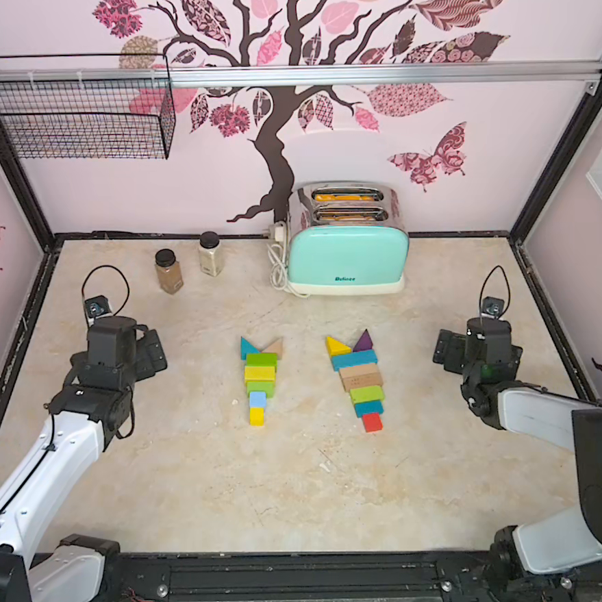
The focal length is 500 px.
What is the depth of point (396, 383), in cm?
98.3
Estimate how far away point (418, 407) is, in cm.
94.7
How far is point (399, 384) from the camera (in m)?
0.982
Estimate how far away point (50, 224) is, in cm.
124.5
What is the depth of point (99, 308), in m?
0.749
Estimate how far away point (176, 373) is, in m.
1.018
